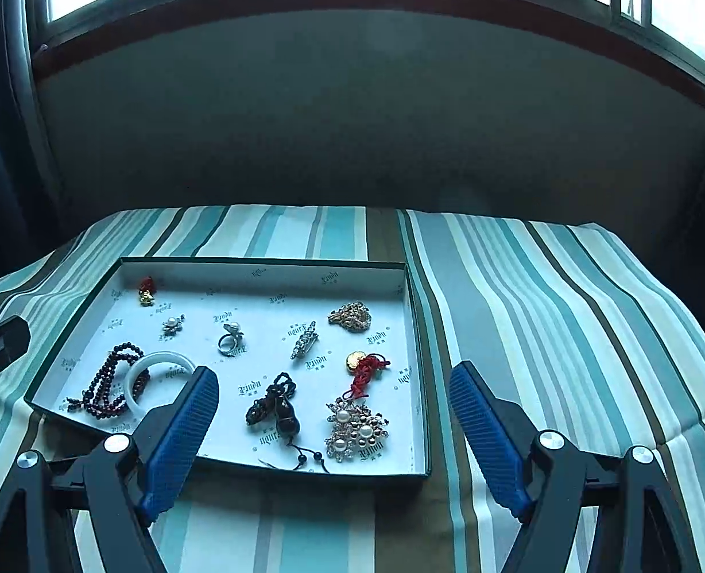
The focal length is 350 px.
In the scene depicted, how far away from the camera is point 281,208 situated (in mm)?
527

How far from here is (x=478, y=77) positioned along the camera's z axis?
1.965 feet

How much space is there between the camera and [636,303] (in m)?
0.355

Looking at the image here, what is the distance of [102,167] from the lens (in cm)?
70.2

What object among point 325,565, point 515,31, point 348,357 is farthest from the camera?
point 515,31

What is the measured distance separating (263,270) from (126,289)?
18.0 cm

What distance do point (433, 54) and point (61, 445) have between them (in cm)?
81.7

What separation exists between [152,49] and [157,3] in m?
0.115

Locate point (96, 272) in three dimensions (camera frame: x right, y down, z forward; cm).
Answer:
(-37.0, -1.9, 41.3)

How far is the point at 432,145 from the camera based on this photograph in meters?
0.702

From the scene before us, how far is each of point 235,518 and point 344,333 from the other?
188 millimetres

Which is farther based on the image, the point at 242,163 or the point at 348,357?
the point at 242,163

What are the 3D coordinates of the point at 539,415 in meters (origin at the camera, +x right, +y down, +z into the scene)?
(0.158, 0.108, 0.251)

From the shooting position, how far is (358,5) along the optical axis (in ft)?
1.674

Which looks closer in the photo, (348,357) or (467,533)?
(467,533)

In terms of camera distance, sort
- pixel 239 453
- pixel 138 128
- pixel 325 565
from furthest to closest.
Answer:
pixel 138 128 > pixel 239 453 > pixel 325 565

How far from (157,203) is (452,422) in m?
0.839

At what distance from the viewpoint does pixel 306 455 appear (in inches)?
9.03

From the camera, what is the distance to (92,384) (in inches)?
9.21

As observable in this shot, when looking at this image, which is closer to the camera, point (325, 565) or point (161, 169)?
point (325, 565)

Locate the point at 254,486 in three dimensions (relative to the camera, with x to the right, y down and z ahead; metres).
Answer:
(-0.066, 0.139, 0.209)

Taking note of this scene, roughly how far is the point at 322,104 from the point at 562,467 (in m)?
0.721

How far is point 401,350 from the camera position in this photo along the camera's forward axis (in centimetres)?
30.8
